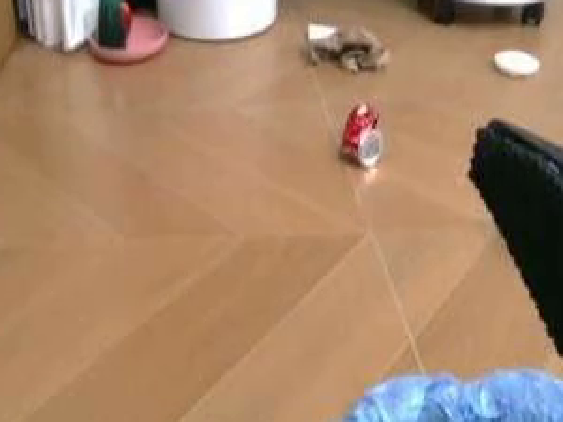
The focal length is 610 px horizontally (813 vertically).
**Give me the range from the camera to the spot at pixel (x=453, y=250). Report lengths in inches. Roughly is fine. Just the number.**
40

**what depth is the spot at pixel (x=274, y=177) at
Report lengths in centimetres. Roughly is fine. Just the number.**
114

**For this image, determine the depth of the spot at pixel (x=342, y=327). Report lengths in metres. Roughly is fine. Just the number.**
0.87

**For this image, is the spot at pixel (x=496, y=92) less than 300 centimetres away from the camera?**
yes

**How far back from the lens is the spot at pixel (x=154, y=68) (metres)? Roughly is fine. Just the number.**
1.47

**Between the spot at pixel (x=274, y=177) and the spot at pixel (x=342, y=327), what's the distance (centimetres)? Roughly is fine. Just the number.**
33

